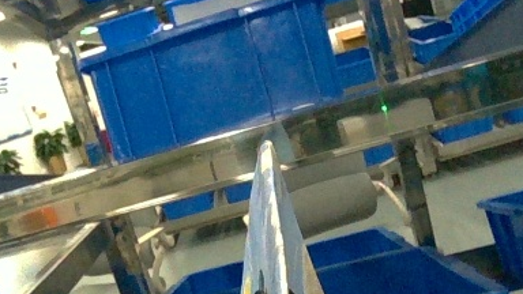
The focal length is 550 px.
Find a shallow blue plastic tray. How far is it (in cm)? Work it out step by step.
Position in the image: (232, 70)
Edge pixels: (101, 109), (328, 42)
Apparent size = √((328 − 101)² + (109 − 42)²) = 237 px
Physical size ≈ 33.2 cm
Distance from the camera = focal length × physical size ÷ apparent size = 550 × 33.2 ÷ 237 = 77.0 cm
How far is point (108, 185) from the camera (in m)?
0.51
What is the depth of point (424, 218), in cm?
117.7
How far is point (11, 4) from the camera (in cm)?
94.8
